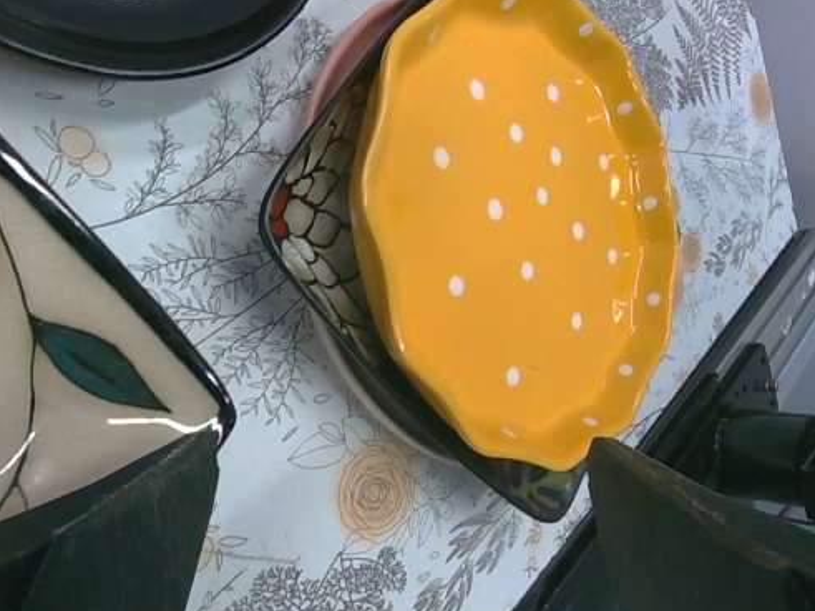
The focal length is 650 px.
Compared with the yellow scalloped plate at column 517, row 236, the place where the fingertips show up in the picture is lower.
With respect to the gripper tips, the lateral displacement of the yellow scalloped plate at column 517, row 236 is 2 inches to the right.
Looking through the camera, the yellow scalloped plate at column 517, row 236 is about 10 inches away.
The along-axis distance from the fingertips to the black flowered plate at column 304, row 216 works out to 4 inches.
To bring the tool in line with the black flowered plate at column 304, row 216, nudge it left.
